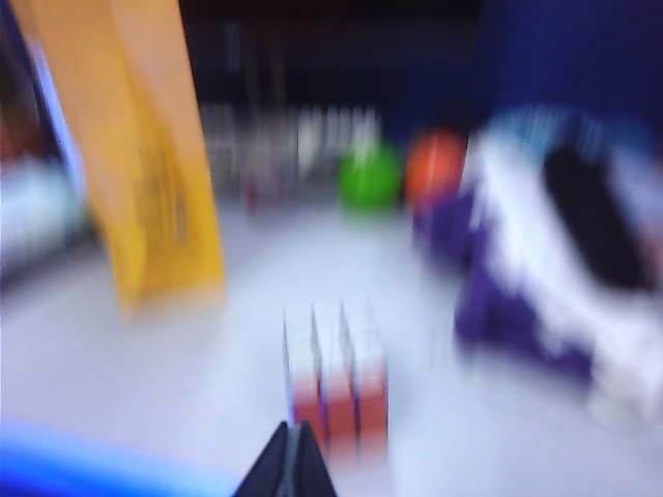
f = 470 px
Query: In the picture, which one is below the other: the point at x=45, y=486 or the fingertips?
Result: The point at x=45, y=486 appears below the fingertips in the picture.
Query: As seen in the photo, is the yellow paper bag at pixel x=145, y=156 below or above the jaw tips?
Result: The yellow paper bag at pixel x=145, y=156 appears above the jaw tips in the photo.
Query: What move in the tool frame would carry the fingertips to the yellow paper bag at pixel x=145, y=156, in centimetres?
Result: Shift 14.6 centimetres left, 5.1 centimetres down and 28.5 centimetres forward.
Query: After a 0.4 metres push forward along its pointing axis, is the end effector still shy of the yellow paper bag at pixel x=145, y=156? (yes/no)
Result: no
